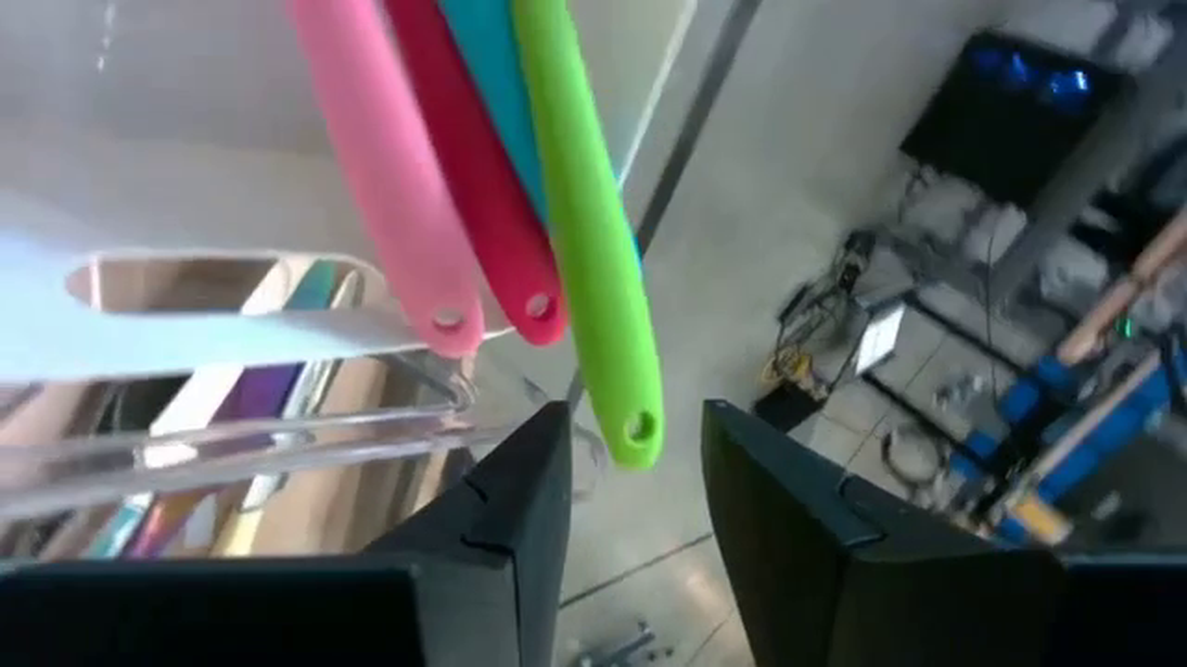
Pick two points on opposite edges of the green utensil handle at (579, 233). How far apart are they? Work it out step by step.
Real size ≈ 1.5 cm
Edges: (551, 240), (625, 223)
Apparent size = √((625 - 551)² + (240 - 223)²) = 76 px
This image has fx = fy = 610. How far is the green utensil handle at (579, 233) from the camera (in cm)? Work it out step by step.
Distance = focal length · real size / apparent size = 610 · 1.5 / 76 = 12.0 cm
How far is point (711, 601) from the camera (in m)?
4.369
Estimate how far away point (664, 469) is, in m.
2.692
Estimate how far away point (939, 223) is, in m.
2.471
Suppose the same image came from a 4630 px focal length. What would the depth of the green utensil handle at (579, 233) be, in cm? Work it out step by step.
Distance = focal length · real size / apparent size = 4630 · 1.5 / 76 = 91.4 cm
